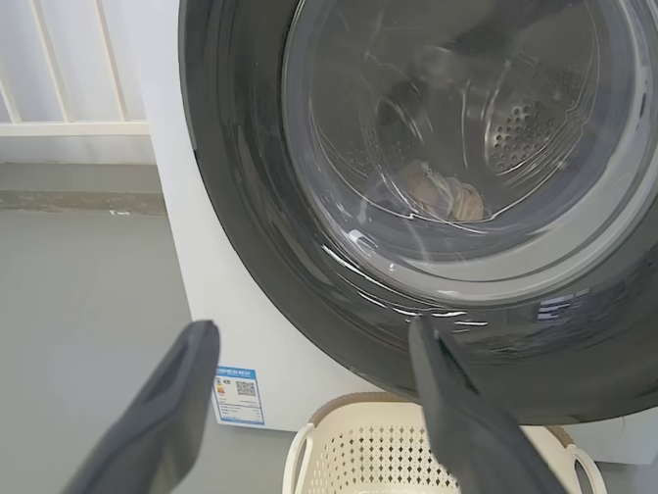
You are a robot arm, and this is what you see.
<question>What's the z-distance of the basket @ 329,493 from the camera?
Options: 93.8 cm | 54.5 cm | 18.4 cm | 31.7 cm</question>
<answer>54.5 cm</answer>
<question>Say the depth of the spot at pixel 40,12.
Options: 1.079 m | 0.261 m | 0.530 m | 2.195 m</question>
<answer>1.079 m</answer>
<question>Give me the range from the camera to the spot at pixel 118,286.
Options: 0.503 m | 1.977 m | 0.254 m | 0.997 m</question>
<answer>0.997 m</answer>
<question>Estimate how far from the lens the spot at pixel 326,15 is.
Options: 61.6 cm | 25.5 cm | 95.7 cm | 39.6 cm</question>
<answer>39.6 cm</answer>
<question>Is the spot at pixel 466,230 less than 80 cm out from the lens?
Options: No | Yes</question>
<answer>Yes</answer>
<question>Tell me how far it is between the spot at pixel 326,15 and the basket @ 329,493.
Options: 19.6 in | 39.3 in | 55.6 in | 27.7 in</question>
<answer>19.6 in</answer>
